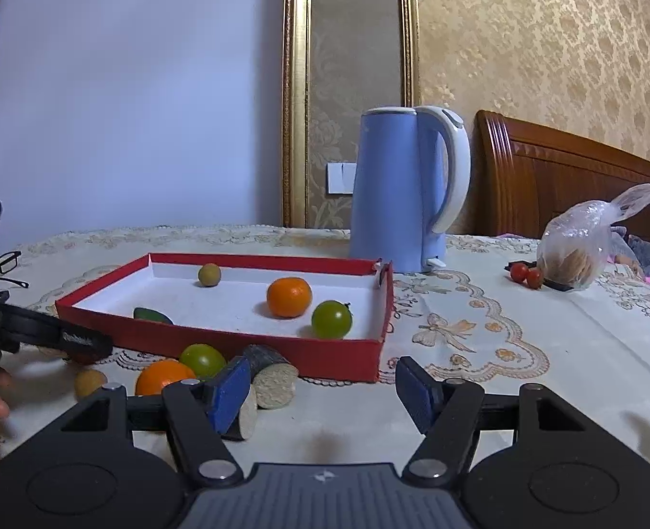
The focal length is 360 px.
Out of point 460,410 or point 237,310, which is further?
point 237,310

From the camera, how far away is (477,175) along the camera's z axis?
3.601ft

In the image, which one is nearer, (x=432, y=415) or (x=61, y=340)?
(x=432, y=415)

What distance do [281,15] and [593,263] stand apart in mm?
1088

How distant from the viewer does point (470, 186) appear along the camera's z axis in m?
1.111

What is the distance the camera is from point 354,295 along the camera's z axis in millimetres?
400

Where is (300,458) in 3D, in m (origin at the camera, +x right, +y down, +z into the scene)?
(-0.013, 0.105, 0.174)

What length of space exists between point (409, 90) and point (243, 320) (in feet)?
3.004

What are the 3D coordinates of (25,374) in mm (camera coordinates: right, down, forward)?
(-257, 91, 215)

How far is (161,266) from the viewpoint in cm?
45.2

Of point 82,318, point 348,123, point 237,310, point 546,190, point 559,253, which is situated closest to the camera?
point 82,318

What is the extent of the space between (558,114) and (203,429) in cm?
153.6

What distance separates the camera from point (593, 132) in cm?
114.2

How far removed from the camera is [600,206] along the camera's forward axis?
379mm

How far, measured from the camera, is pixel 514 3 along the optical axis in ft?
3.167

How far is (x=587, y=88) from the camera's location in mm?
1087

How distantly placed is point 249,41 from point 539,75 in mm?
1062

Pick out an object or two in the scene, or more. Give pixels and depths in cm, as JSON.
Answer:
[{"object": "plastic bag", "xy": [581, 245], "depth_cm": 38.6}, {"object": "tray", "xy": [231, 336], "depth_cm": 24.5}]
